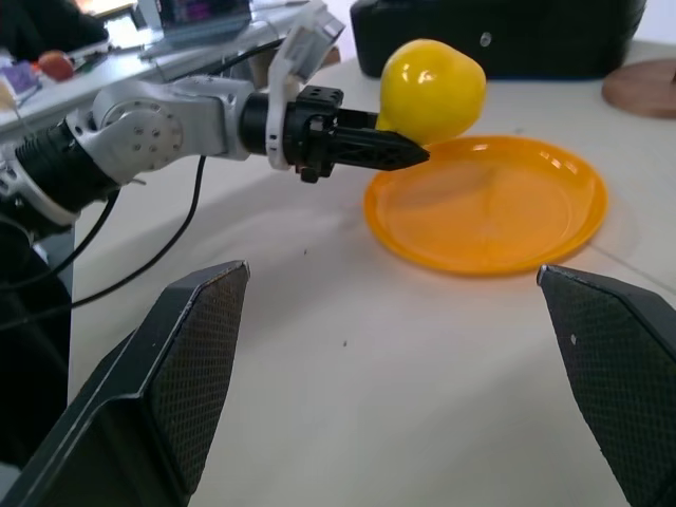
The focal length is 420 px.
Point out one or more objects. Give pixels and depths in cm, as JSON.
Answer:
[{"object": "plate", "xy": [498, 212], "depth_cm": 34.8}]

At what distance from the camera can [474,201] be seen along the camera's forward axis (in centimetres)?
36.8

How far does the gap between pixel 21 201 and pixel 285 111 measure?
0.203 meters

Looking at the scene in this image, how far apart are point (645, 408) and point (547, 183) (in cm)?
33.2

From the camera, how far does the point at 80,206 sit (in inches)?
12.56

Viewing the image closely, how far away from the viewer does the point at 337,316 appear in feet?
1.016

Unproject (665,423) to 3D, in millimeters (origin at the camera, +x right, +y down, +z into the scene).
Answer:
(51, 26, 62)

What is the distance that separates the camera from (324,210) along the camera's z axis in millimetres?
414

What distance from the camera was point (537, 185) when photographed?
1.181ft

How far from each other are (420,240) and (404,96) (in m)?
0.113

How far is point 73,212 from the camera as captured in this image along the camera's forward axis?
321 millimetres

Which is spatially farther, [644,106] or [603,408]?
[644,106]

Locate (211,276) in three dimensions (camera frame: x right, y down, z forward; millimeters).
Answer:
(-25, 5, 85)

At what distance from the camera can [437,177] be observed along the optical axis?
0.405 metres

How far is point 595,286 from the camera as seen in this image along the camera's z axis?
0.080 m

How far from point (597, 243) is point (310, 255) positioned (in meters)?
0.226

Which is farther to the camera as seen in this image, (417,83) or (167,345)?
(417,83)
